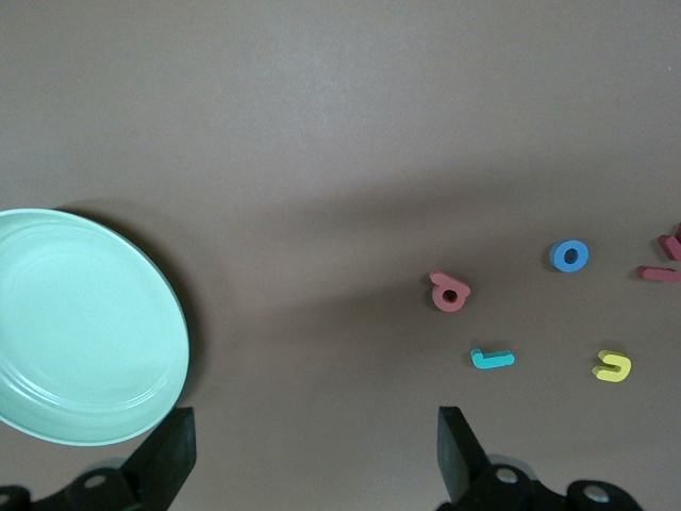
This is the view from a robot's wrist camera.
L/R offset to the green plate at (85, 331) from the tips, in meters?
It's 0.199 m to the left.
